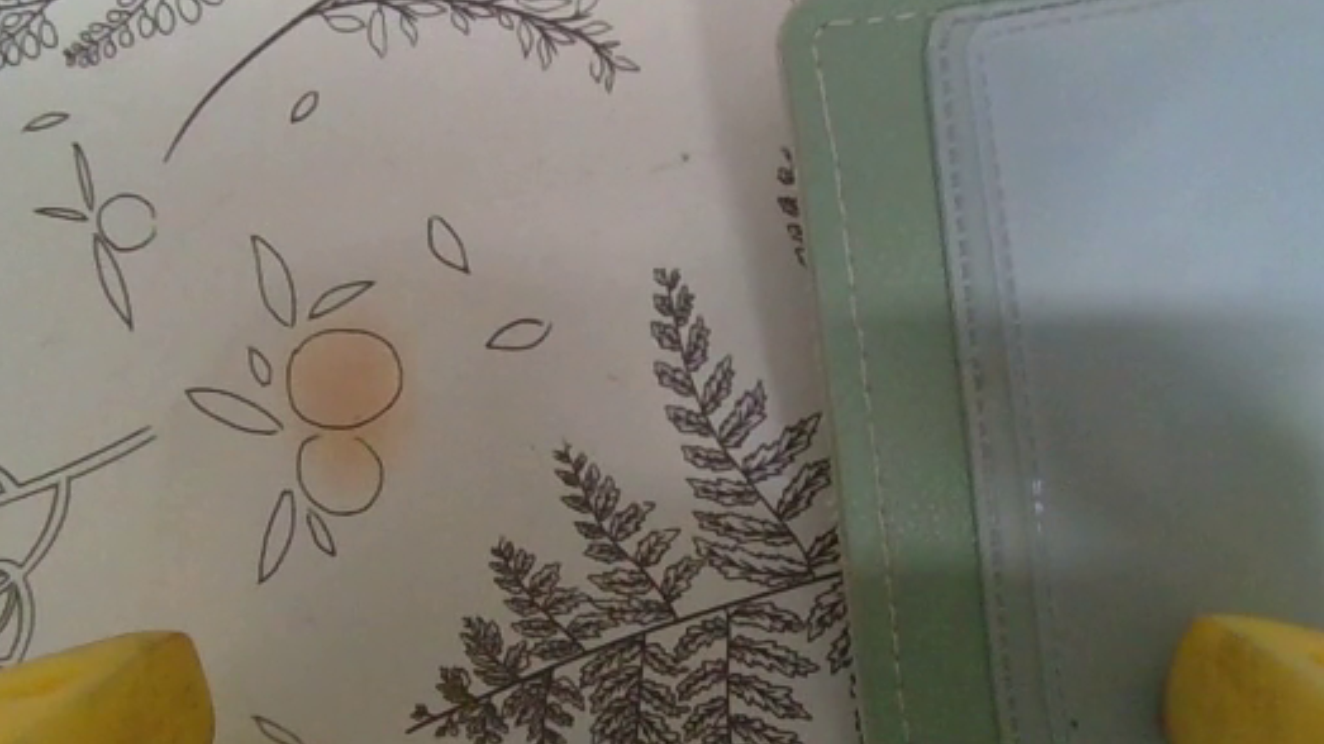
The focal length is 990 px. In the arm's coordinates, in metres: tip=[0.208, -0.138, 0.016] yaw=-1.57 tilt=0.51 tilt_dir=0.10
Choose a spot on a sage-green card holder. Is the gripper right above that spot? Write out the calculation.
Sage-green card holder: pixel (1140, 213)
Going straight down, the gripper lands at: (696, 649)
Gap right in the image ~ 0.043 m
Gap up in the image ~ 0.043 m
Image right, in the arm's axes = (cos(yaw), sin(yaw)) = (cos(-1.57), sin(-1.57)) = (0.001, -1.000)
Image up, in the arm's axes = (-sin(yaw), cos(yaw)) = (1.000, 0.001)
Move = gap right * image right + gap up * image up = 0.043 * (0.001, -1.000) + 0.043 * (1.000, 0.001) = (0.043, -0.043) m
Goal = tip + move = (0.208, -0.138) + (0.043, -0.043) = (0.251, -0.181) m
Length of the move = sqrt(0.043**2 + (-0.043)**2) = 0.061 m
Lined up (within 0.02 m)? 0.061 >= 0.02, so no
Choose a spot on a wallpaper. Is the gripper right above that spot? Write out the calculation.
Wallpaper: pixel (337, 302)
Going straight down, the gripper lands at: (696, 649)
Gap right in the image ~ -0.038 m
Gap up in the image ~ 0.037 m
Image right, in the arm's axes = (cos(yaw), sin(yaw)) = (cos(-1.57), sin(-1.57)) = (0.001, -1.000)
Image up, in the arm's axes = (-sin(yaw), cos(yaw)) = (1.000, 0.001)
Move = gap right * image right + gap up * image up = -0.038 * (0.001, -1.000) + 0.037 * (1.000, 0.001) = (0.037, 0.038) m
Goal = tip + move = (0.208, -0.138) + (0.037, 0.038) = (0.245, -0.100) m
Length of the move = sqrt(0.037**2 + 0.038**2) = 0.053 m
Lined up (within 0.02 m)? 0.053 >= 0.02, so no
